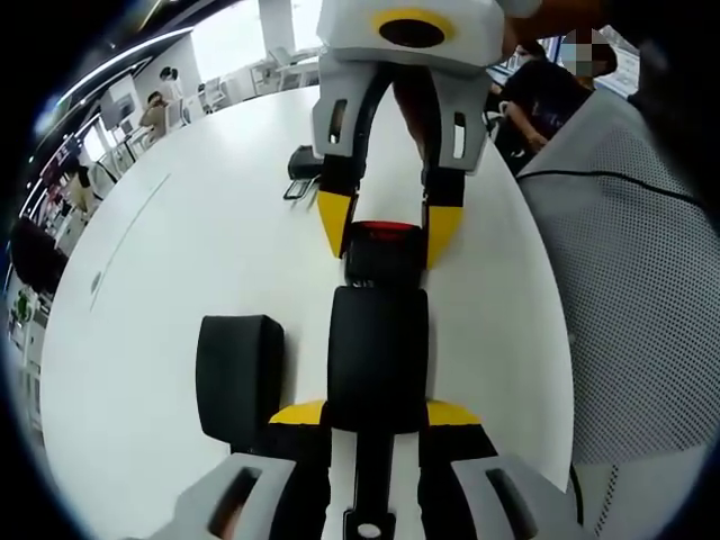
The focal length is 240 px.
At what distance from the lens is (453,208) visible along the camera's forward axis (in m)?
0.136

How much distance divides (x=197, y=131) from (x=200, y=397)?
667 mm

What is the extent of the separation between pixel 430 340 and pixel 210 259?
19.7 centimetres

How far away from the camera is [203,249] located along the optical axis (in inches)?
7.45

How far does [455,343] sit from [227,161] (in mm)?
368

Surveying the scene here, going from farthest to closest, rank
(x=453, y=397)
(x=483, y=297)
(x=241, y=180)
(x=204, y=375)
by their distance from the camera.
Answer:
(x=241, y=180)
(x=483, y=297)
(x=453, y=397)
(x=204, y=375)

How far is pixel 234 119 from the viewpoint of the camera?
38.7 cm

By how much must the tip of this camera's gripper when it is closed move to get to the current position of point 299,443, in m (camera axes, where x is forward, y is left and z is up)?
(-0.048, 0.028, 0.004)

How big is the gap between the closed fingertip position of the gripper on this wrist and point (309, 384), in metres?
0.045

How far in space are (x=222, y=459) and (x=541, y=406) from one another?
0.732ft

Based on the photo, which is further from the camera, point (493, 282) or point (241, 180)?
point (241, 180)

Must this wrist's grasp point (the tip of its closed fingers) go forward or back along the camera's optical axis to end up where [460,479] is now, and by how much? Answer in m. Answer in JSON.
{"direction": "back", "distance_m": 0.070}

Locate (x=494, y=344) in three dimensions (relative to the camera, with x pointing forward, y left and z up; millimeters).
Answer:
(145, -85, -39)

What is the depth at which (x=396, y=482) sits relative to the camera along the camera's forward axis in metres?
0.106

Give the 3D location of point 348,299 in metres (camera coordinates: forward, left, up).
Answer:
(0.129, 0.012, -0.007)

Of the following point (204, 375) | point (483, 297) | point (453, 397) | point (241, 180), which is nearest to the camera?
point (204, 375)

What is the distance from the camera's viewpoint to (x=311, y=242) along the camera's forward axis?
18.7 centimetres

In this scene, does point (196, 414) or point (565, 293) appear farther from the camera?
point (565, 293)

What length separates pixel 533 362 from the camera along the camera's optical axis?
5.37 inches

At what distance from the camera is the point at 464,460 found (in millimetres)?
55

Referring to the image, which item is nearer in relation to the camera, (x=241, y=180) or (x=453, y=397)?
(x=453, y=397)

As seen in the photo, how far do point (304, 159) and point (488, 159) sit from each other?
0.767 feet

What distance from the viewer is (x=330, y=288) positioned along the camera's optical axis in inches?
6.56

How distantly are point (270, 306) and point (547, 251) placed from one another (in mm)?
258

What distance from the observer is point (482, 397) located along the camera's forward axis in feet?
0.422

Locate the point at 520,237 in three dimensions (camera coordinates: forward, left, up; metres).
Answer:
(0.190, -0.141, 0.047)

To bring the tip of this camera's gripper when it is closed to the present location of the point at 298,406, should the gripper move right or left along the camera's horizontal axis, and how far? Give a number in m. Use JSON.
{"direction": "left", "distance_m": 0.036}
